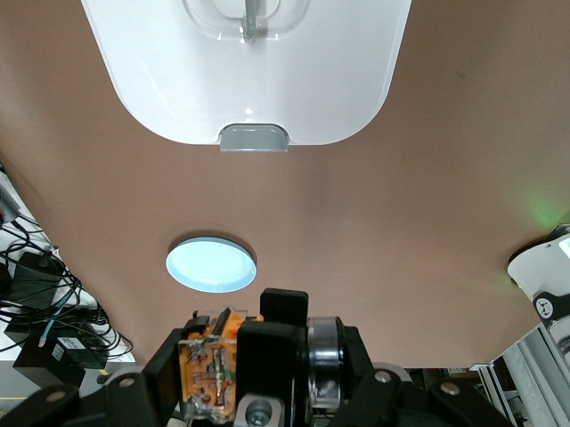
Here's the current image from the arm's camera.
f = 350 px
How far from the camera would you say the point at (233,302) is? Use cm. Reply in plain English.
Answer: Close to 86.3cm.
How far from the camera would you say the point at (205,132) is? Use cm. Reply in plain English.
Answer: Close to 32.1cm.
How far from the camera would you say the point at (480,351) is? Use cm. Reply in plain English.
Answer: Close to 111.0cm.
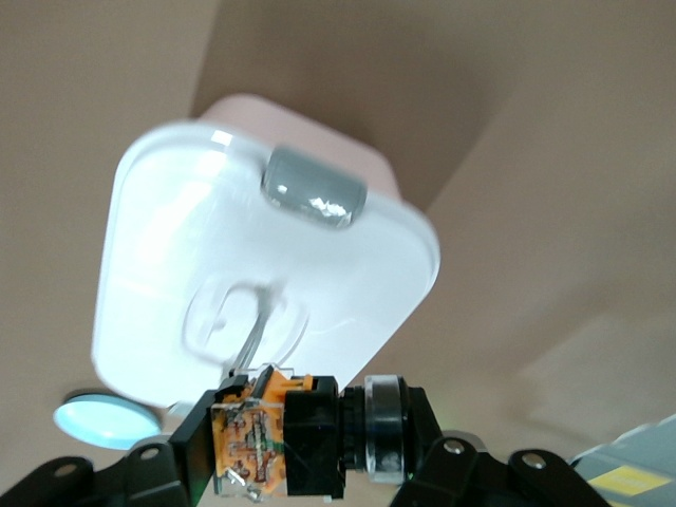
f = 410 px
How far from the camera would you say the point at (464,56) is? Use cm. Reply in plain English.
Answer: Close to 34.7cm.
How far from the camera would you say the point at (410,45) is? Use cm. Reply in plain English.
Answer: Close to 34.3cm.
How far from the camera would you say the point at (499,280) is? Use cm. Reply in plain English.
Answer: Close to 51.7cm.
